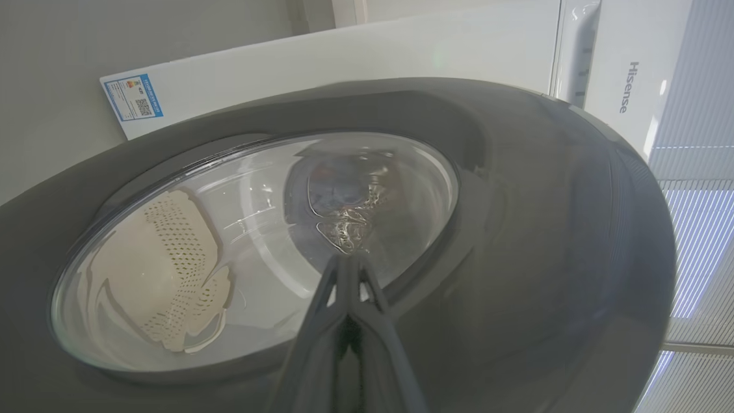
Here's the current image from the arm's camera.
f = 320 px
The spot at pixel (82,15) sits 19.3 inches from the camera.
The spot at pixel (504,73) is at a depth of 14.0 inches.
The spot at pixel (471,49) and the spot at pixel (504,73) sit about 1.8 inches from each other.
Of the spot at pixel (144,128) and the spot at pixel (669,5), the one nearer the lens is the spot at pixel (669,5).
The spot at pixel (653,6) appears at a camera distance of 11.6 inches.
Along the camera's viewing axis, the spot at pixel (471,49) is 13.9 inches out.
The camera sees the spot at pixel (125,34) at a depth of 21.8 inches.
